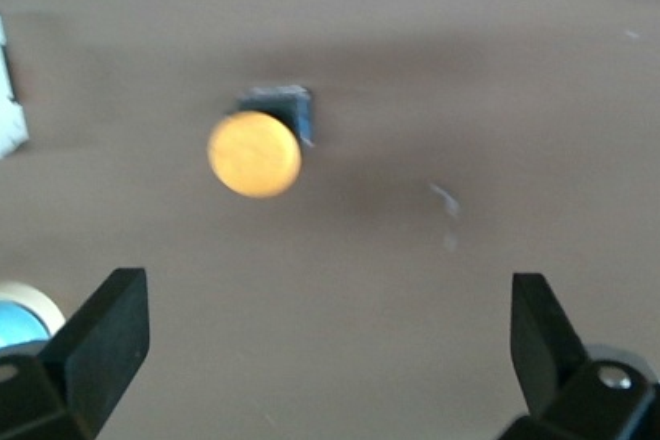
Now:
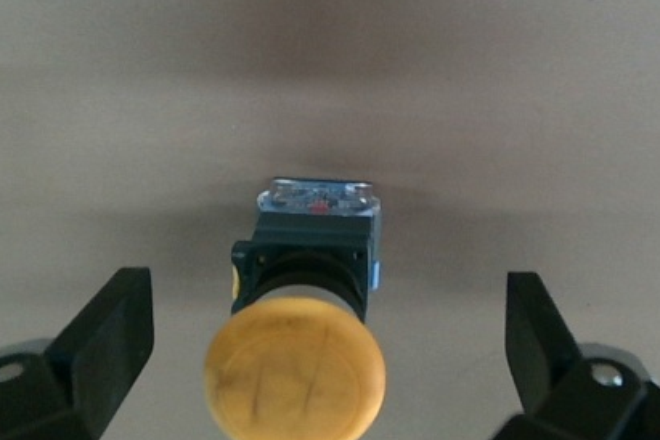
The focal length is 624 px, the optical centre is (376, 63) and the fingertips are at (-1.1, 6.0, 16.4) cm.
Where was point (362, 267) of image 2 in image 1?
[294, 116]
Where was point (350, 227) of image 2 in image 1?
[288, 99]
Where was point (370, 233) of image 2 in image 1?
[298, 102]
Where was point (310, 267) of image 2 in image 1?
[264, 112]
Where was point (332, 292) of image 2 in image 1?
[274, 118]
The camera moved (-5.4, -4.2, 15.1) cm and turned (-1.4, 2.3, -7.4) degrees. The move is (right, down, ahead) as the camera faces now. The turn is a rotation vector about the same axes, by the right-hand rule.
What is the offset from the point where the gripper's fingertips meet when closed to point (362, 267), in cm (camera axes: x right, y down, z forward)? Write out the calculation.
Same point in image 1: (294, 116)
Lens distortion: small
With the camera's turn undone = (294, 116) rotated by (1.4, -2.3, 7.4) degrees = (263, 88)
Shift in y = 88 - 267 = -179 px
Pixels from centre = 88 - 63 = 25 px
Depth = (focal length × move down - pixels from centre × move ahead) / shift = (624 × (-4.2) - 25 × 15.1) / (-179) = (-2620.8 - 377.5) / (-179) = -2998.3 / (-179) = 16.8 cm
Right of the camera = (x - centre x) × depth / focal length = (362 - 376) × 16.8 / 624 = -0.4 cm
Down from the camera = (y - centre y) × depth / focal length = (267 - 63) × 16.8 / 624 = 5.5 cm
From the fingertips = (right, down, depth) - fingertips = (-0.4, 5.5, 16.8) - (-1.1, 6.0, 16.4) = (0.7, -0.5, 0.4) cm
Is that point where the fingertips would close? yes
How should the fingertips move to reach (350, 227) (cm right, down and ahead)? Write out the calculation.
Same point in image 1: (288, 99)
Lens distortion: small
With the camera's turn undone = (288, 99) rotated by (1.4, -2.3, 7.4) degrees = (259, 71)
Shift in y = 71 - 227 = -156 px
Pixels from centre = 71 - 63 = 8 px
Depth = (focal length × move down - pixels from centre × move ahead) / shift = (624 × (-4.2) - 8 × 15.1) / (-156) = (-2620.8 - 120.8) / (-156) = -2741.6 / (-156) = 17.6 cm
Right of the camera = (x - centre x) × depth / focal length = (350 - 376) × 17.6 / 624 = -0.7 cm
Down from the camera = (y - centre y) × depth / focal length = (227 - 63) × 17.6 / 624 = 4.6 cm
From the fingertips = (right, down, depth) - fingertips = (-0.7, 4.6, 17.6) - (-1.1, 6.0, 16.4) = (0.4, -1.4, 1.2) cm
Is that point where the fingertips would close? maybe
